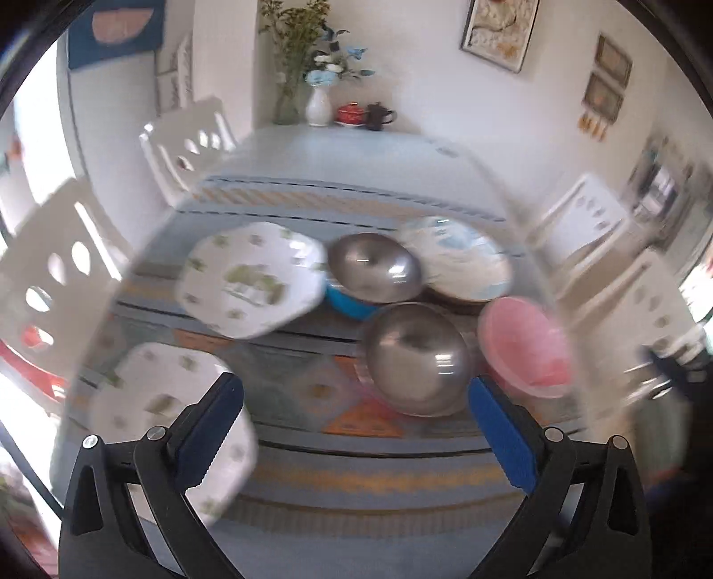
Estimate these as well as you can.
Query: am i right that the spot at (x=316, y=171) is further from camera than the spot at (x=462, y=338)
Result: yes
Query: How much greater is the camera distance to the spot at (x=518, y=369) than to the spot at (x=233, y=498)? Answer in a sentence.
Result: Seen from the camera, the spot at (x=518, y=369) lies further off than the spot at (x=233, y=498) by about 0.128 meters.
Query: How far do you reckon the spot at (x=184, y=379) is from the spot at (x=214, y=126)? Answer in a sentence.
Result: The direct distance between the spot at (x=184, y=379) and the spot at (x=214, y=126) works out to 0.724 meters.
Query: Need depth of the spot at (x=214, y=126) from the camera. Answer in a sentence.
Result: Looking through the camera, the spot at (x=214, y=126) is about 0.603 meters away.
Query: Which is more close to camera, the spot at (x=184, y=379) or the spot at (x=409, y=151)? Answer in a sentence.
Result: Out of the spot at (x=184, y=379) and the spot at (x=409, y=151), closest to the camera is the spot at (x=184, y=379).
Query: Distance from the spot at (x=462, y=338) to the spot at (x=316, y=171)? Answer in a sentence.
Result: The spot at (x=316, y=171) and the spot at (x=462, y=338) sit about 0.485 meters from each other.
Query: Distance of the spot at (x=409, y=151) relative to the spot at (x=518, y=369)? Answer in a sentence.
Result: The distance from the spot at (x=518, y=369) to the spot at (x=409, y=151) is 0.706 meters.
